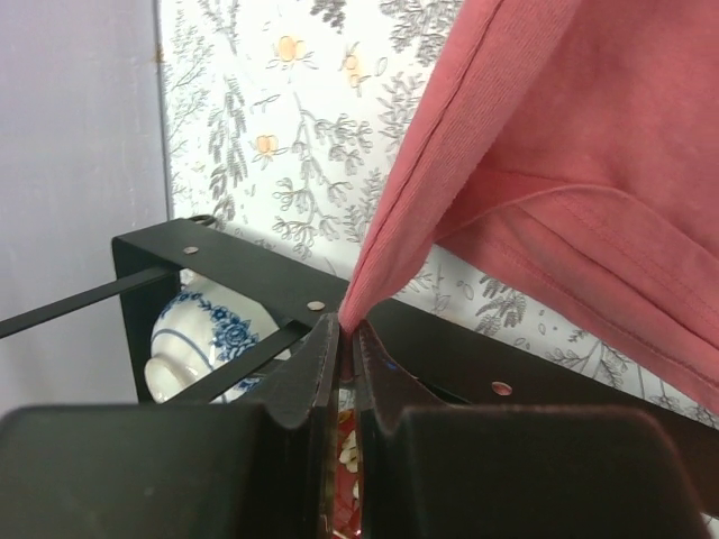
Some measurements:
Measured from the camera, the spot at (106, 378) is 400 mm away.
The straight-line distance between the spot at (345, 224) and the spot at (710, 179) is 169 mm.
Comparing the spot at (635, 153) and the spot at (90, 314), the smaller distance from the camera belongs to the spot at (635, 153).
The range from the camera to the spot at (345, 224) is 262 mm.
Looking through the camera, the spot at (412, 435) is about 41 mm away.
